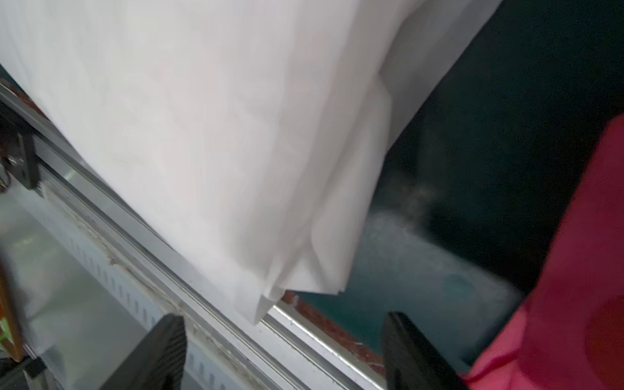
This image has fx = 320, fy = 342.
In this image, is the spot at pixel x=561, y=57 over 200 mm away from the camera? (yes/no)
no
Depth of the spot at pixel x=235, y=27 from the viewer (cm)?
It's roughly 6.3 cm from the lens.
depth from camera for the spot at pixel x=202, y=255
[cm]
Maybe 11.7 cm.
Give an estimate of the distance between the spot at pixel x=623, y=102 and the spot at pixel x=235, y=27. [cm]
It's about 10.2 cm.
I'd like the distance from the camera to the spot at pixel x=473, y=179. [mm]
Around 116 mm.
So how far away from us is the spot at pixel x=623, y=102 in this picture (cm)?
Estimated at 9.3 cm.
